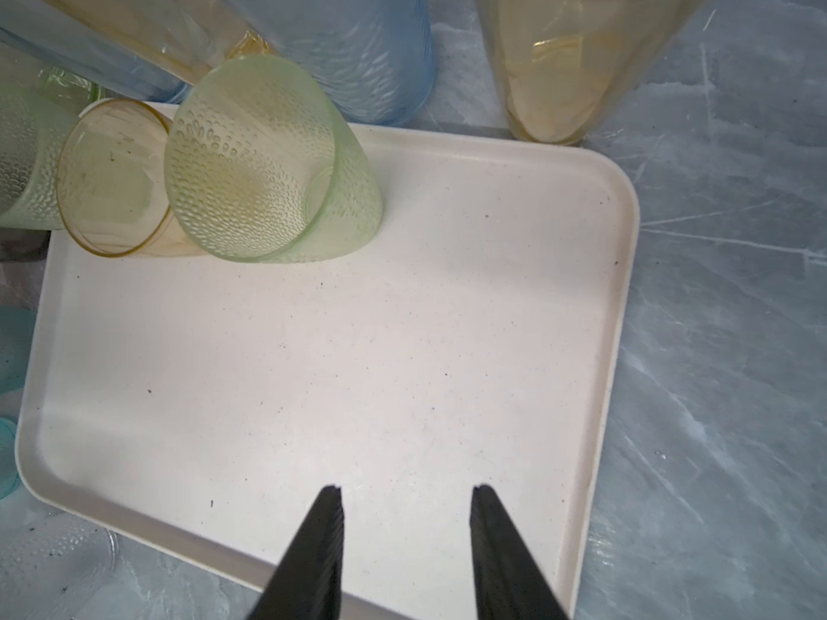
Moving forward 8cm along where it's aimed, does the hand stay short of the tray located at <405, 370>? Return a boolean. true
Check whether the end effector's approach axis comes within 3cm of the tray located at <405, 370>. Return a boolean. false
